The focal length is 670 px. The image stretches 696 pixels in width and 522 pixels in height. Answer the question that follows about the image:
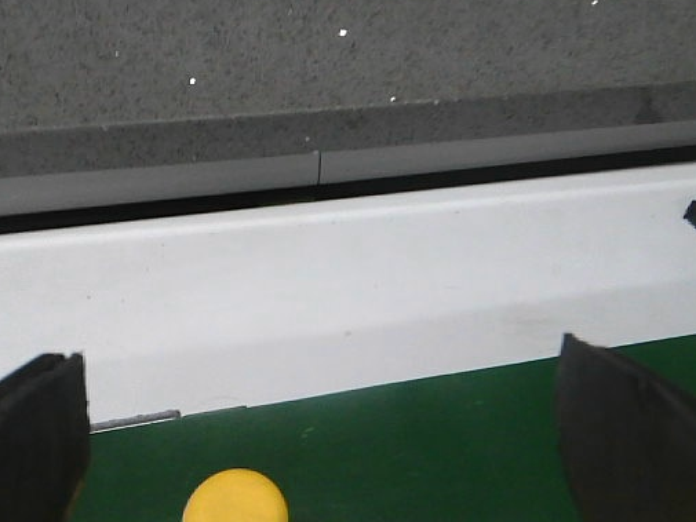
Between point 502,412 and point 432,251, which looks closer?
point 502,412

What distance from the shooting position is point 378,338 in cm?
45.5

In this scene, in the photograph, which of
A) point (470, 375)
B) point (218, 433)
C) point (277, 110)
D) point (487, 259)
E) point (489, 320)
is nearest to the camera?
point (218, 433)

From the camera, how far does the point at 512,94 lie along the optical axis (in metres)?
0.465

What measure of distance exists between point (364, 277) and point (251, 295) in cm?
8.1

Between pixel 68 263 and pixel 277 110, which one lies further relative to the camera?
pixel 68 263

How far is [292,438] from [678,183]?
399 mm

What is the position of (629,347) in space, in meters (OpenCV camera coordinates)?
(0.153, 0.047, 0.379)

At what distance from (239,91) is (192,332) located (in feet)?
0.539

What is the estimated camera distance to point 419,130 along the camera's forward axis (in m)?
0.477

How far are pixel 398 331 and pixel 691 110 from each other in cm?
27.8

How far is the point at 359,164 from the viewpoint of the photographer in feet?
1.672

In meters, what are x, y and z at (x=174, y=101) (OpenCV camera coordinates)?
(-0.114, -0.105, 0.439)

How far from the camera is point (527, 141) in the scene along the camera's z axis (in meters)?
0.521

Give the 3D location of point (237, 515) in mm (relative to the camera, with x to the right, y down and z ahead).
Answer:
(-41, 94, 253)

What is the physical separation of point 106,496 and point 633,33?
0.474m

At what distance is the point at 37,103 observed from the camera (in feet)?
1.405

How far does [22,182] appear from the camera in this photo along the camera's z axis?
45.7 cm

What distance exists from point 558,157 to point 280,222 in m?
0.229

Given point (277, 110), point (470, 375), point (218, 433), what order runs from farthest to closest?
1. point (277, 110)
2. point (470, 375)
3. point (218, 433)

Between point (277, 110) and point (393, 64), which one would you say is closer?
point (277, 110)

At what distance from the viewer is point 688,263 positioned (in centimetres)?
51.0

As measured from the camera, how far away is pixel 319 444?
0.338 m
